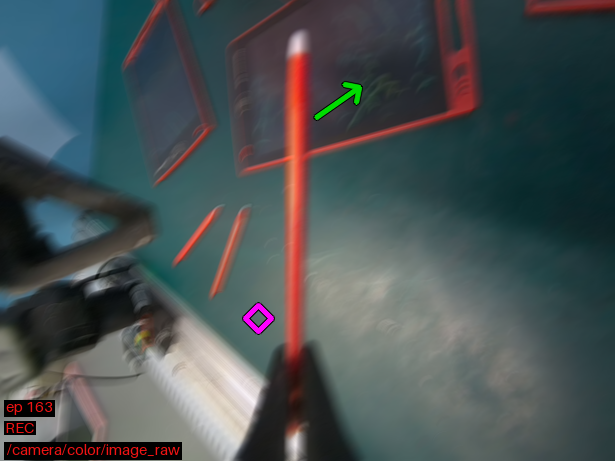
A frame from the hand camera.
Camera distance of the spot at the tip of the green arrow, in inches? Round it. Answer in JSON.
{"value_in": 9}
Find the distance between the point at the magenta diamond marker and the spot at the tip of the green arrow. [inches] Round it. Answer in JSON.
{"value_in": 9}
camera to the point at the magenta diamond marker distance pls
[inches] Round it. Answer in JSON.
{"value_in": 11}
